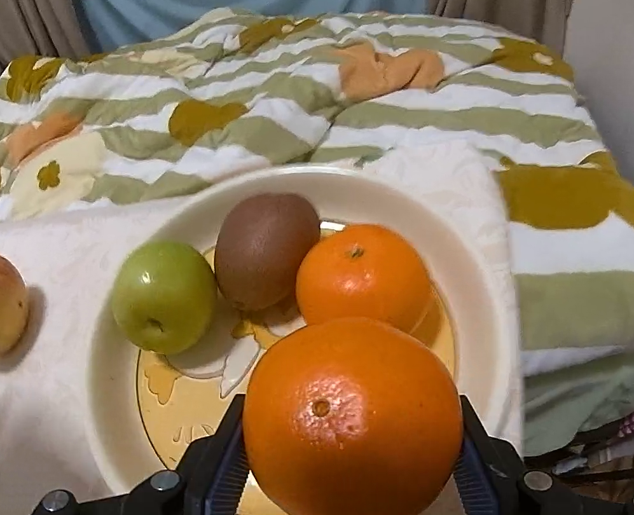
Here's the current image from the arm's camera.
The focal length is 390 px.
Check whether pixel (400, 381) lies at a greater depth than the green apple near (165, 295). True or false? False.
Check whether pixel (556, 28) lies at a greater depth than the brown kiwi near (266, 249). True or false? True.
Check whether pixel (192, 499) lies at a greater depth than the cream plate near (117, 380). True or false? False.
Check whether pixel (417, 447) lies at a greater depth than pixel (112, 259). True or false? False.
Check whether pixel (270, 327) lies at a greater depth than pixel (524, 341). True or false? False.
